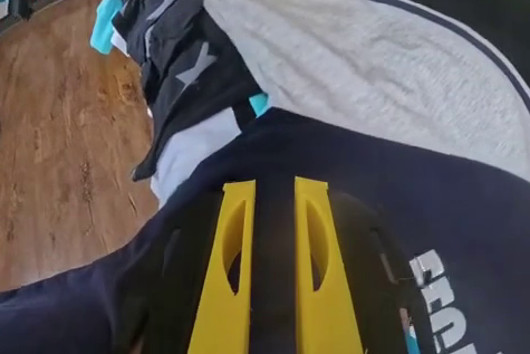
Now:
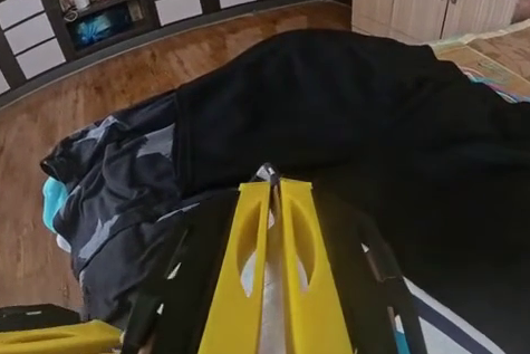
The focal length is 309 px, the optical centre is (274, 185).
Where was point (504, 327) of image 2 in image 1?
[509, 56]
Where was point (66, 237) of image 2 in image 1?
[124, 32]
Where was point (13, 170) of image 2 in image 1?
[28, 76]
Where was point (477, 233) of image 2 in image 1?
[478, 4]
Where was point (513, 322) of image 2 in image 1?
[516, 55]
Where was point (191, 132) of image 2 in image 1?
out of view
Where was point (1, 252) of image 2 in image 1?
[18, 145]
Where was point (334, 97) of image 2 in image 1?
out of view
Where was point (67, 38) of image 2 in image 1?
out of view
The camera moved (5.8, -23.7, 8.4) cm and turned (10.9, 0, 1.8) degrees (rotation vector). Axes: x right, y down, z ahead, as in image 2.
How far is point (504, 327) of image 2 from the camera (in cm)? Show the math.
In image 1: (509, 56)
Lens distortion: too large to triangulate
Depth ≈ 22.5 cm
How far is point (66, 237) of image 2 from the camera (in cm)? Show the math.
In image 1: (124, 32)
Lens distortion: too large to triangulate
Depth ≈ 40.6 cm
